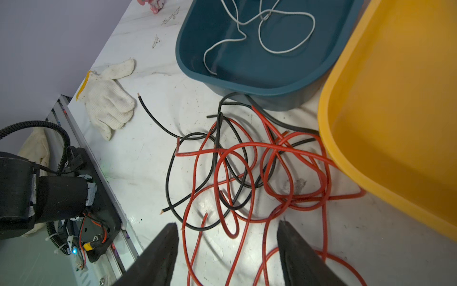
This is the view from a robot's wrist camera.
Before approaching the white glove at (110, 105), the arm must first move 8 inches left and 0 inches up.
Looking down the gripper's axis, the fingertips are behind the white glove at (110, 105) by 9 inches.
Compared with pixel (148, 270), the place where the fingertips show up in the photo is higher.
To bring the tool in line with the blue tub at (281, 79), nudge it right.
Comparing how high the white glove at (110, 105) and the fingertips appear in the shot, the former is higher.
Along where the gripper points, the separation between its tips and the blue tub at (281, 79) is 5 inches.
